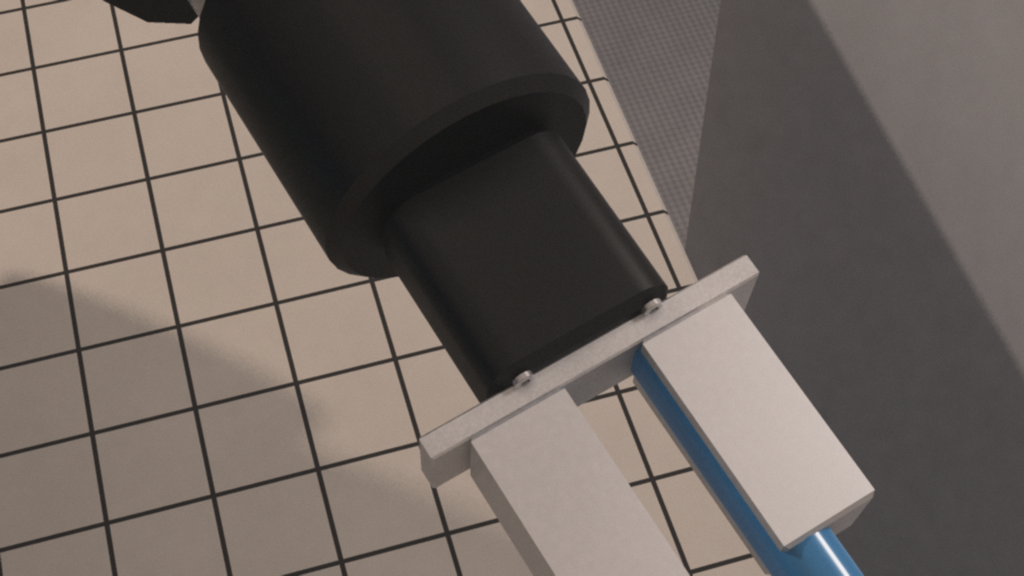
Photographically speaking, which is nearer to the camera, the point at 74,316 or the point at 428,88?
the point at 428,88

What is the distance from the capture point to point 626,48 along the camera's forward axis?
200.2cm

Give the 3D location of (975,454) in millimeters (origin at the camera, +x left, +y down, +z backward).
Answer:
(-276, 99, -939)

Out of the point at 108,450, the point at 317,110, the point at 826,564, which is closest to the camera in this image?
the point at 826,564

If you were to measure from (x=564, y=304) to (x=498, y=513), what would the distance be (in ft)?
0.160

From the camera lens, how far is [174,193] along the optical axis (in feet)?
2.127

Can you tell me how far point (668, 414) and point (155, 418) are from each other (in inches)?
11.27

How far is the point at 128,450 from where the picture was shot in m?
0.578

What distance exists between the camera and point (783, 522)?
1.094 feet

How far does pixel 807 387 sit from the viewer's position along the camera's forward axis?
3.951 feet

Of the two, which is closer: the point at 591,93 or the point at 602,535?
the point at 602,535

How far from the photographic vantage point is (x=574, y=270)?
0.353 m

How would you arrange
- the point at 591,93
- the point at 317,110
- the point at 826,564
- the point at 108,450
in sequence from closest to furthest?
the point at 826,564 → the point at 317,110 → the point at 108,450 → the point at 591,93

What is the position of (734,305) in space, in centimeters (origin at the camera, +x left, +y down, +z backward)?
(-5.0, 0.4, -35.5)

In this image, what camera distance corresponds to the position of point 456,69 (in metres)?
0.349

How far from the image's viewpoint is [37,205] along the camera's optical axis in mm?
645

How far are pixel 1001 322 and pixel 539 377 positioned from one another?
0.583 m

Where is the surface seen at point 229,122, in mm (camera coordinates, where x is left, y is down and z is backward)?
(120, -70, -671)

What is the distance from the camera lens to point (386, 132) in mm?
347

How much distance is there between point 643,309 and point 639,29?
5.604 ft

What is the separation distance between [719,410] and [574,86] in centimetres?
8.4

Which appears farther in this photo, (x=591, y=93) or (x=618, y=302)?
(x=591, y=93)
